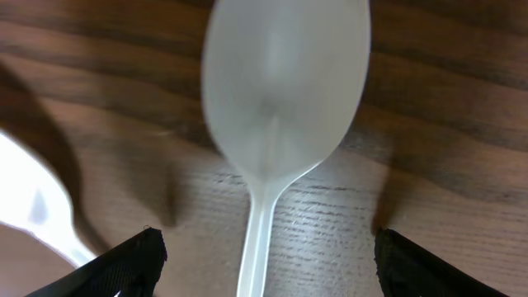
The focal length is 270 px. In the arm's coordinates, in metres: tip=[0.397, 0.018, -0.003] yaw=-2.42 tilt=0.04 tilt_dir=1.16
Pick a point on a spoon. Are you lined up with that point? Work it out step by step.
Spoon: pixel (289, 45)
Going straight down, the gripper lands at: (264, 234)
Offset right in the picture ≈ 0.006 m
Offset up in the picture ≈ 0.066 m
Picture right, in the arm's axes = (cos(yaw), sin(yaw)) = (cos(-2.42), sin(-2.42)) = (-0.751, -0.661)
Picture up, in the arm's axes = (-sin(yaw), cos(yaw)) = (0.661, -0.751)
Move = offset right × picture right + offset up × picture up = 0.006 × (-0.751, -0.661) + 0.066 × (0.661, -0.751) = (0.039, -0.054) m
New position = tip + move = (0.397, 0.018) + (0.039, -0.054) = (0.436, -0.036) m
Length of the move = √(0.039² + (-0.054)²) = 0.067 m
Lined up (within 0.02 m)? 0.067 ≥ 0.02, so no
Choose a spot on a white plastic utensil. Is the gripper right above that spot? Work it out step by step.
White plastic utensil: pixel (35, 202)
Going straight down, the gripper lands at: (264, 234)
Offset right in the picture ≈ -0.082 m
Offset up in the picture ≈ 0.013 m
Picture right, in the arm's axes = (cos(yaw), sin(yaw)) = (cos(-2.42), sin(-2.42)) = (-0.751, -0.661)
Picture up, in the arm's axes = (-sin(yaw), cos(yaw)) = (0.661, -0.751)
Move = offset right × picture right + offset up × picture up = -0.082 × (-0.751, -0.661) + 0.013 × (0.661, -0.751) = (0.070, 0.044) m
New position = tip + move = (0.397, 0.018) + (0.070, 0.044) = (0.467, 0.062) m
Length of the move = √(0.070² + 0.044²) = 0.083 m
Lined up (within 0.02 m)? 0.083 ≥ 0.02, so no
